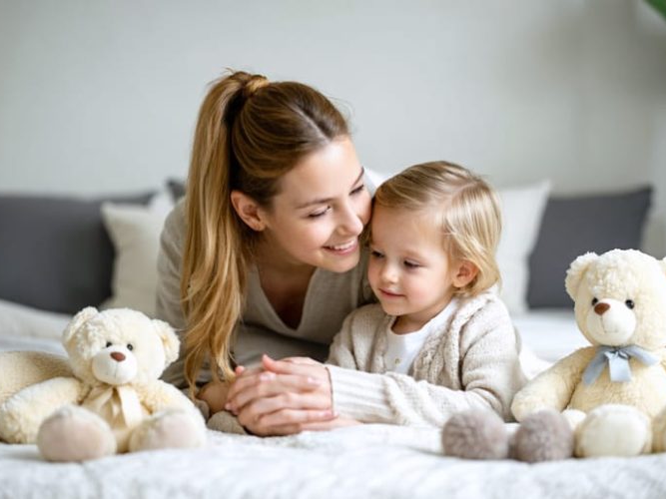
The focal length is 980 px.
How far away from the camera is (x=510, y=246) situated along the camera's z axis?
9.82ft

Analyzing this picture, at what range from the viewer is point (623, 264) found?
1474mm

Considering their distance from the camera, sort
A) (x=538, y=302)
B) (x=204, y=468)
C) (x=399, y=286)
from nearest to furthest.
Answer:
(x=204, y=468)
(x=399, y=286)
(x=538, y=302)

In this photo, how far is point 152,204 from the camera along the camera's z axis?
3254mm

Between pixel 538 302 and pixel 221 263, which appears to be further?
pixel 538 302

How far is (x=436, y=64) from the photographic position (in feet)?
11.3

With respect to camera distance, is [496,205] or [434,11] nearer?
[496,205]

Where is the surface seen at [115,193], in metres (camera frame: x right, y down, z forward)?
(-0.78, -0.20, 3.52)

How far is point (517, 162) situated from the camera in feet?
11.4

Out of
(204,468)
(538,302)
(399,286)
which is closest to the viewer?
(204,468)

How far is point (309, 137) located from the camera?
1699 mm

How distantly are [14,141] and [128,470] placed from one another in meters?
2.64

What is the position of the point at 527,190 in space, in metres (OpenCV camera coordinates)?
(0.62, -0.19, 3.16)

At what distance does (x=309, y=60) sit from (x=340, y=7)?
0.22 meters

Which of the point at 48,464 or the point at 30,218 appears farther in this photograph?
the point at 30,218

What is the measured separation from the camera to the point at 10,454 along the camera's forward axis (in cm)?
129

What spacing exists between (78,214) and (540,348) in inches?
61.7

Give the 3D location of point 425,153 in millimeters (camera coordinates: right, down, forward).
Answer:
(328, -341, 3482)

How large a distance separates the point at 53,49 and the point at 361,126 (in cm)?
114

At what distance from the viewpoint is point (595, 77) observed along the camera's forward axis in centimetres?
344

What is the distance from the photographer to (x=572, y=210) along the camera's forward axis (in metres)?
3.18

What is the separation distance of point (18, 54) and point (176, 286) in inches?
76.5

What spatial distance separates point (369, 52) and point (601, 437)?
7.91ft
